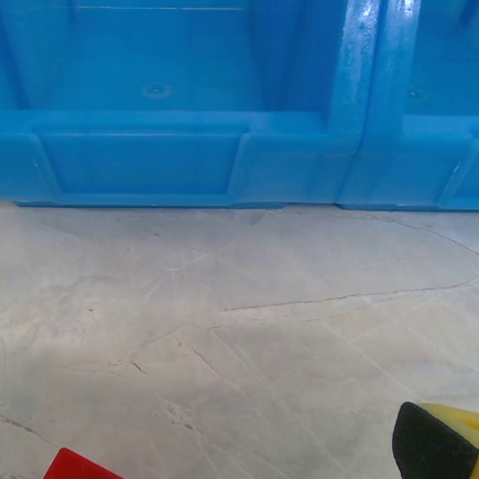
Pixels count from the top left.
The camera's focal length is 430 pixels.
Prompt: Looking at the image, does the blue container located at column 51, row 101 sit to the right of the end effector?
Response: No

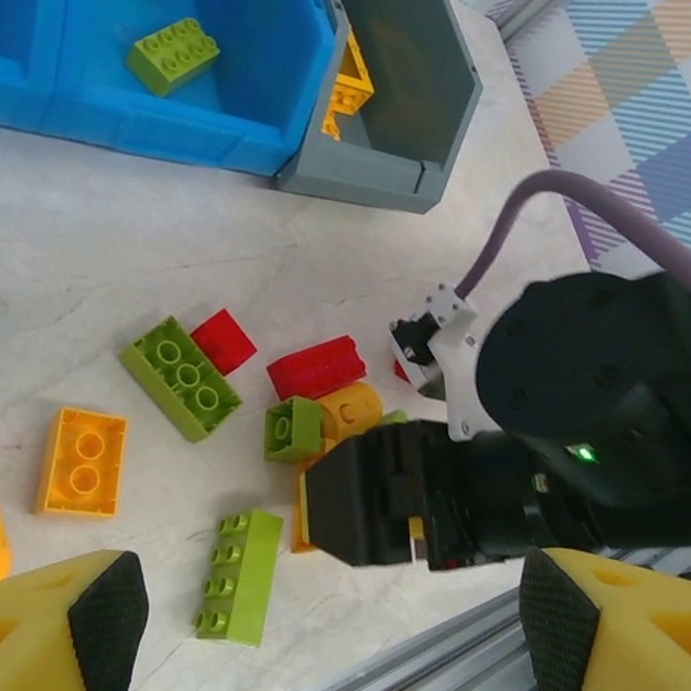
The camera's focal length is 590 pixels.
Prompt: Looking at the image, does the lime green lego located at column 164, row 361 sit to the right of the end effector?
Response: No

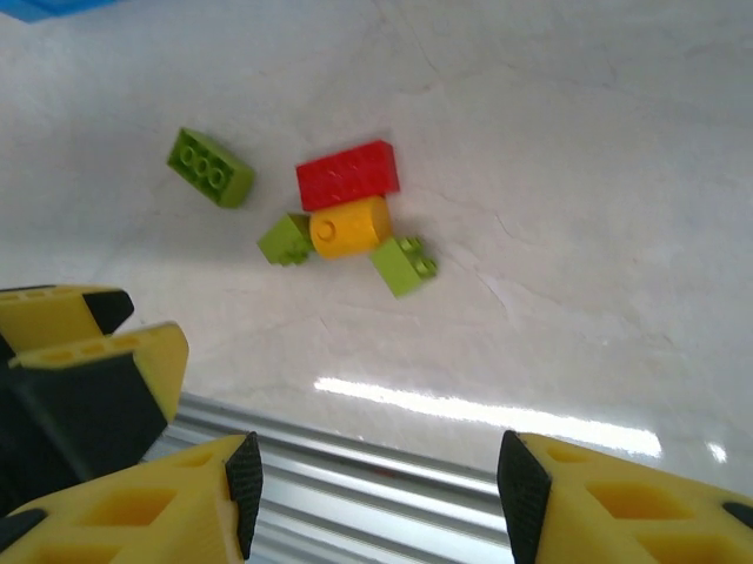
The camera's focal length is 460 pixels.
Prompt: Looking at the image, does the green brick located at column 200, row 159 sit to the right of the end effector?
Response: No

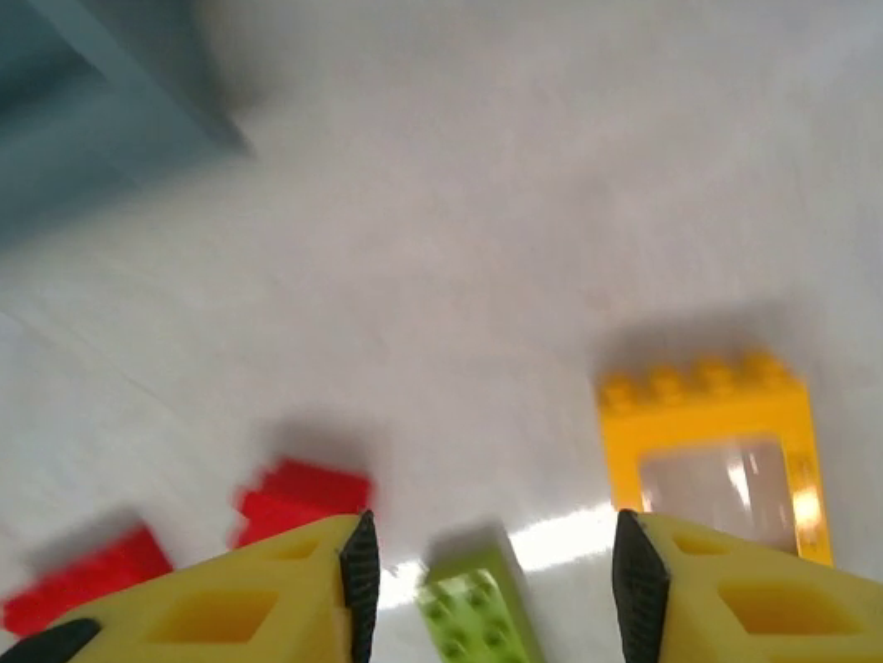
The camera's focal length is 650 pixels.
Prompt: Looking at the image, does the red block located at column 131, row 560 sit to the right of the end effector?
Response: No

